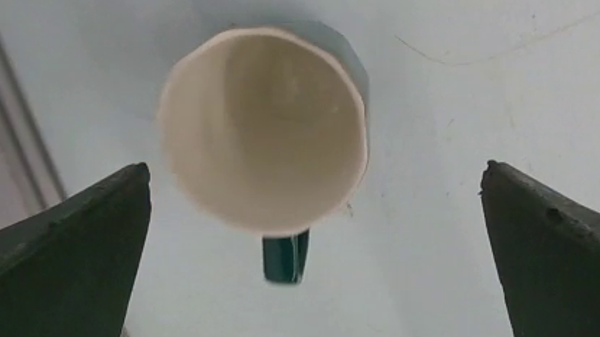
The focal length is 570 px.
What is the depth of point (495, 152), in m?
0.318
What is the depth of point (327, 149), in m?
0.269
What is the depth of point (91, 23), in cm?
32.8
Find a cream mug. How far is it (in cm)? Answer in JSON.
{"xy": [262, 112], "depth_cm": 30.8}
